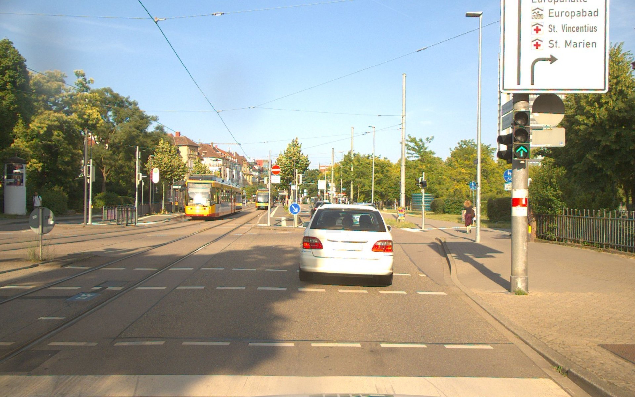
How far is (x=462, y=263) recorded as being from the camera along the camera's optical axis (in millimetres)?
13443

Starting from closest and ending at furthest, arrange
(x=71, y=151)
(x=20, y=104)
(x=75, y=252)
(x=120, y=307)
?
(x=120, y=307)
(x=75, y=252)
(x=20, y=104)
(x=71, y=151)

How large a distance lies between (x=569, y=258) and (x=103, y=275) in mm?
11547

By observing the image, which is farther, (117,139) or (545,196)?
(117,139)

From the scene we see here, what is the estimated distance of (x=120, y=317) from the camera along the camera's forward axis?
684 centimetres

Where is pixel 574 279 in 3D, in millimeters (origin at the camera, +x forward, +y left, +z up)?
(10711, -5054, -1601)

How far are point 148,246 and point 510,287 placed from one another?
11.9 m

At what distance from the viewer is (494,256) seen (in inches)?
594

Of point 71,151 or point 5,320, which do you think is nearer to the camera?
point 5,320

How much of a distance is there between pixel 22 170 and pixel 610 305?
4013cm

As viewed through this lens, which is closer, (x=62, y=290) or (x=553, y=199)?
(x=62, y=290)

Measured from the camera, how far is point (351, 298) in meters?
8.52

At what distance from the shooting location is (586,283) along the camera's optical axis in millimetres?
10106

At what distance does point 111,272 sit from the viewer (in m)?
11.0

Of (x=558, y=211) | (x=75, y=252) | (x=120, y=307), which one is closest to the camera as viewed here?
(x=120, y=307)

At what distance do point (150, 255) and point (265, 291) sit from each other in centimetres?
674

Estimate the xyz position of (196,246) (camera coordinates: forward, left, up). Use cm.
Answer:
(1747, 414, -161)

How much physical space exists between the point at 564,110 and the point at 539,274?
3703cm

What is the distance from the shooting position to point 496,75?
9341mm

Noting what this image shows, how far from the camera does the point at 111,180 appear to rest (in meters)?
67.4

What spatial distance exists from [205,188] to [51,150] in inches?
609

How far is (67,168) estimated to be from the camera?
147 ft

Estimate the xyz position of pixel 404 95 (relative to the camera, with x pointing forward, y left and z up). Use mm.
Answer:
(42211, -6485, 7509)
